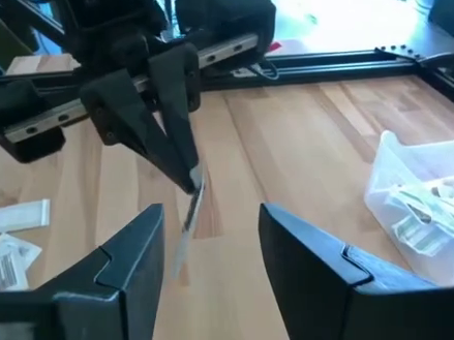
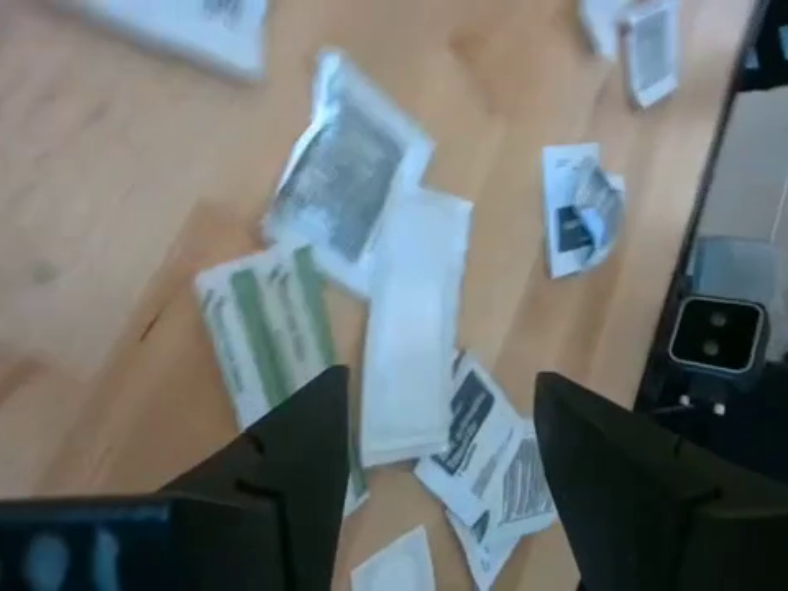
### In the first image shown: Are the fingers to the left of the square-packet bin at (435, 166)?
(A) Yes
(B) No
A

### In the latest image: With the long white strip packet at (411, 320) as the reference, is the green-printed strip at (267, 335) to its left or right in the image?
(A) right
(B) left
B

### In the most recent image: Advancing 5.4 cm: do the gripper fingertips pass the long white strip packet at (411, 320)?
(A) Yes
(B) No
B

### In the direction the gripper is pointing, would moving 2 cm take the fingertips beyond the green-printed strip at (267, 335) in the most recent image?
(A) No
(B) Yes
A

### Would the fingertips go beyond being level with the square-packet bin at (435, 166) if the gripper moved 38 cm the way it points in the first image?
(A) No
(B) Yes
B

